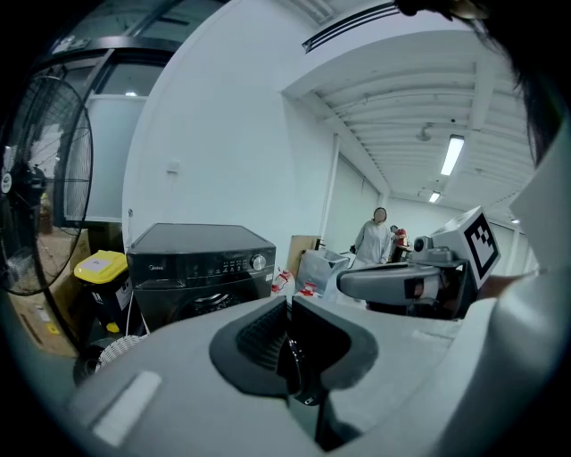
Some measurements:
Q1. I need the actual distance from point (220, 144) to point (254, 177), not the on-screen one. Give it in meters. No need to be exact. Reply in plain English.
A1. Measured point to point, point (220, 144) and point (254, 177) are 0.4 m apart.

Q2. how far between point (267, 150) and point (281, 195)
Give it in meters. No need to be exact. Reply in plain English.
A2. Point (267, 150) and point (281, 195) sit about 0.5 m from each other.

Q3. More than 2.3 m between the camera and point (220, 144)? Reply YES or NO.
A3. NO.

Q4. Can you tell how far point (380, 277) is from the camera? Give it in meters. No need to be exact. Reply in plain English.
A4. In camera coordinates, point (380, 277) has a depth of 0.1 m.

